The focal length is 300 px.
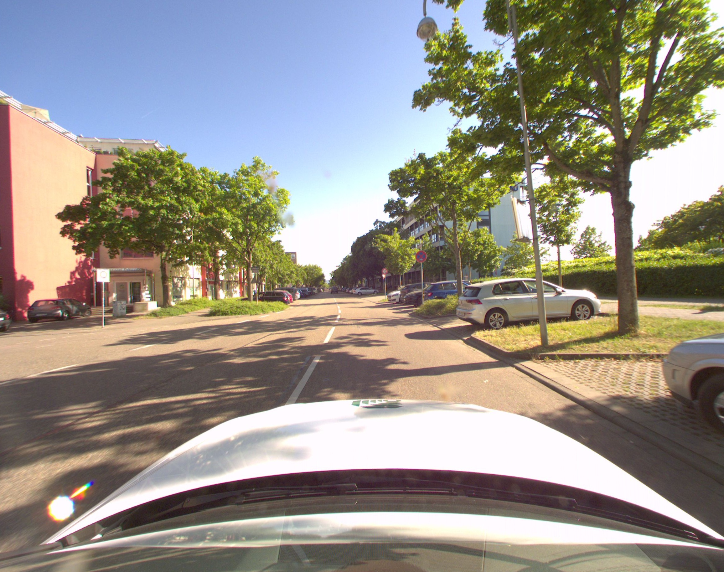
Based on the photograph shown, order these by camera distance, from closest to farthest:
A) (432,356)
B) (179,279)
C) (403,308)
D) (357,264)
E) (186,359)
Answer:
(432,356) → (186,359) → (403,308) → (179,279) → (357,264)

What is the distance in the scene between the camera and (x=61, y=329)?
54.1 ft

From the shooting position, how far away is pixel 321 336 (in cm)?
921

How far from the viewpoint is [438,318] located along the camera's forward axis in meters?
12.7

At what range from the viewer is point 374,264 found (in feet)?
192

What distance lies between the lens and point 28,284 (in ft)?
75.3

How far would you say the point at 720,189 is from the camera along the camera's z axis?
22.6 m

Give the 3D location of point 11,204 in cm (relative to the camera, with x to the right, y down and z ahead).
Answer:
(-2445, -562, 2208)

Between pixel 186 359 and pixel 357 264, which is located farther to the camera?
pixel 357 264

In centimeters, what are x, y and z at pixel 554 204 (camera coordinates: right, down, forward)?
(887, -369, 1363)

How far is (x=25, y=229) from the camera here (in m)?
22.8

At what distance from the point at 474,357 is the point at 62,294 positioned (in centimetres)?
3313

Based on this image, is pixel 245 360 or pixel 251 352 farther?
pixel 251 352

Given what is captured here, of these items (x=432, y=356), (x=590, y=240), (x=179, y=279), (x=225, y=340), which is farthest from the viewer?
(x=590, y=240)

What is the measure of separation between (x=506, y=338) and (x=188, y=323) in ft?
51.6

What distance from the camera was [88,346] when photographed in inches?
400

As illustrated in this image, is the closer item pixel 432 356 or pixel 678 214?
pixel 432 356

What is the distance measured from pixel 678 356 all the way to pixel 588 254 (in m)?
41.2

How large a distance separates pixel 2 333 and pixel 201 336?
1324 cm

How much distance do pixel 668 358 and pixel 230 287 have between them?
52985mm

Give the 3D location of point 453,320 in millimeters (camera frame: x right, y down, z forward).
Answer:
(3546, 1322, 11598)

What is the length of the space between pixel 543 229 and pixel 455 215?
14.1 feet

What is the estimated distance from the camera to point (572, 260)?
26761 mm
